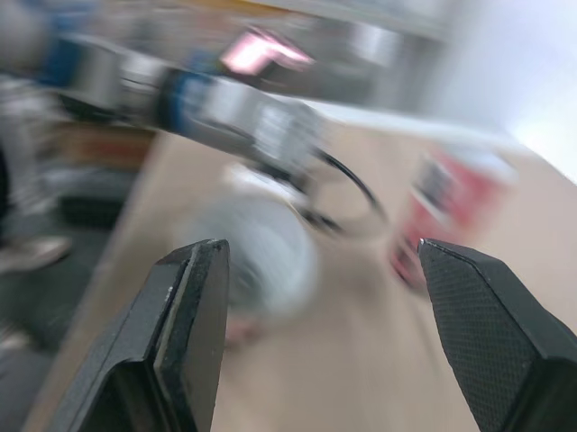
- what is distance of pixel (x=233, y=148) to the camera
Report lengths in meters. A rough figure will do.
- Approx. 0.30 m.
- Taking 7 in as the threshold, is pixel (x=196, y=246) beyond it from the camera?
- No.
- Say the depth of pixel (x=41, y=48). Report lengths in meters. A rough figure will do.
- Approx. 0.28 m.
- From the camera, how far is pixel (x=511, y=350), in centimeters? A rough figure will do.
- Approx. 6 cm.
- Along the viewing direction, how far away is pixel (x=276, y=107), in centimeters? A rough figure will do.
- Approx. 29 cm.
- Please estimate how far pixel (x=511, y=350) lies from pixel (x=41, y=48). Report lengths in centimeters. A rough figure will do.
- Approx. 35 cm.
